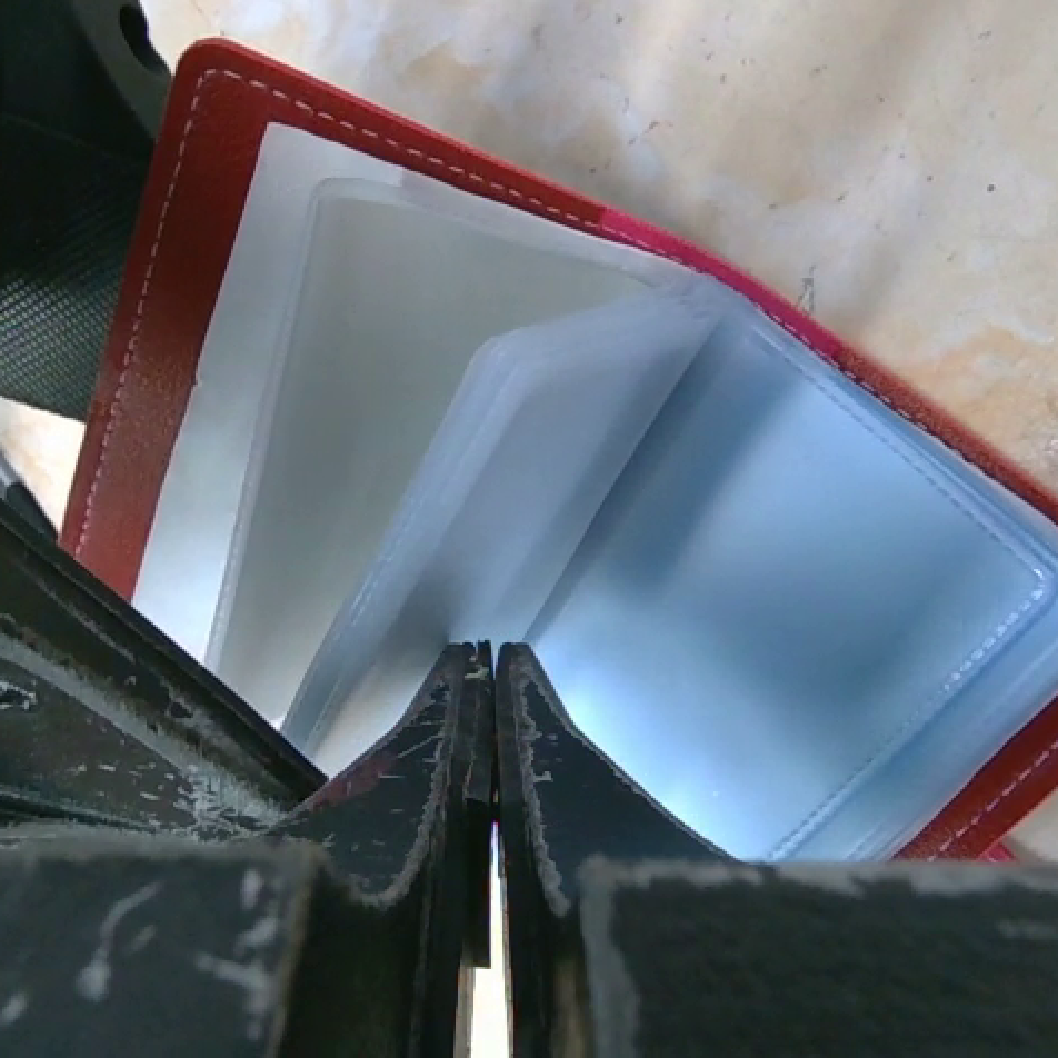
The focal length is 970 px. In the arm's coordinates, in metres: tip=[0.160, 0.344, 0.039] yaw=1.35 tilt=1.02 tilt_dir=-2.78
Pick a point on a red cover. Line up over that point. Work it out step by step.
Red cover: pixel (238, 92)
Spot straight below the gripper: (492, 663)
Gap right in the picture ≈ -0.007 m
Gap up in the picture ≈ 0.076 m
Picture right, in the arm's axes = (cos(yaw), sin(yaw)) = (cos(1.35), sin(1.35)) = (0.219, 0.976)
Picture up, in the arm's axes = (-sin(yaw), cos(yaw)) = (-0.976, 0.219)
Move = gap right × picture right + gap up × picture up = -0.007 × (0.219, 0.976) + 0.076 × (-0.976, 0.219) = (-0.076, 0.010) m
Target = tip + move = (0.160, 0.344) + (-0.076, 0.010) = (0.084, 0.354) m
Distance to move = √((-0.076)² + 0.010²) = 0.077 m
Lined up before the move (within 0.02 m)? 0.077 ≥ 0.02, so no
